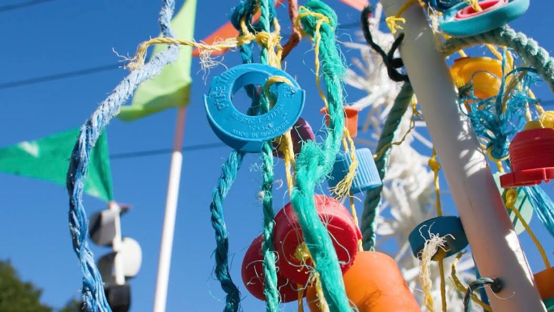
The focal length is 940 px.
What's the depth to the blue plastic ring float at (247, 124)? 0.541 meters
Determine the physical width of the blue plastic ring float at (247, 124). 0.057 meters
